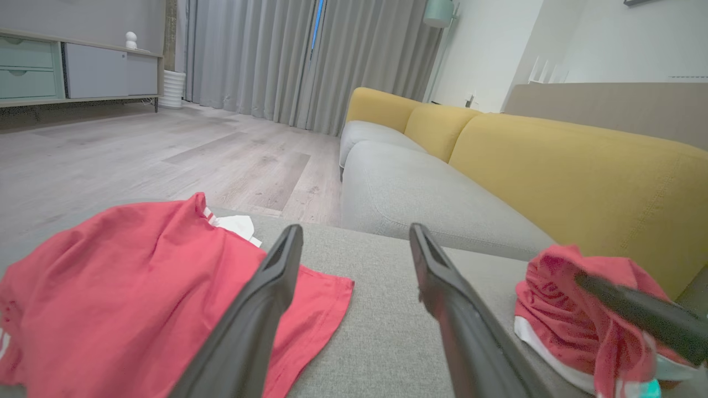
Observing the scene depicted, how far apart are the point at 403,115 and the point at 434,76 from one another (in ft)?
3.140

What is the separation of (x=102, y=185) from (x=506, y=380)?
1465 millimetres

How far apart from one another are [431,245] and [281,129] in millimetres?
3237

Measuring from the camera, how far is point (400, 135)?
7.104 feet

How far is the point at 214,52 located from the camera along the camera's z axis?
312.3cm

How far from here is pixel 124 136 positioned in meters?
1.622

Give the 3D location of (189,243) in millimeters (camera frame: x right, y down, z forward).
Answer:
(-154, 30, 251)

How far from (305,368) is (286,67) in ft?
11.978

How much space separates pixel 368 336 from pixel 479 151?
4.373 feet

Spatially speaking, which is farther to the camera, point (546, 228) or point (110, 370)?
point (546, 228)

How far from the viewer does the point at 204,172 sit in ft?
4.736

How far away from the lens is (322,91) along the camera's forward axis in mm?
3363

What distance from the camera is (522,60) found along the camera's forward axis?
5.339ft

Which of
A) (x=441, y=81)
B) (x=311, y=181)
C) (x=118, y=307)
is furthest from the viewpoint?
(x=441, y=81)

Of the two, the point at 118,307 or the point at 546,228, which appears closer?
the point at 118,307

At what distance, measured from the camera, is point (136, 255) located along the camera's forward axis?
20.4 centimetres

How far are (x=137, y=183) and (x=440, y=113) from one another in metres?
1.844

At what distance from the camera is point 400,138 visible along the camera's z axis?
2014 mm

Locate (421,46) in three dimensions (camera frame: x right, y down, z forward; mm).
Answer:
(814, -1997, 3218)

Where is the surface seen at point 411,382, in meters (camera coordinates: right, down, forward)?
(0.045, 0.131, 0.205)

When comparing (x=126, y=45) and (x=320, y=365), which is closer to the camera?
(x=320, y=365)

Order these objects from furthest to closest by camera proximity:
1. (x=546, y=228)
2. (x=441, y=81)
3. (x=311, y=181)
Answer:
(x=441, y=81) → (x=311, y=181) → (x=546, y=228)

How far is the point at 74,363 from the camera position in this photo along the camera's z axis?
12.9cm
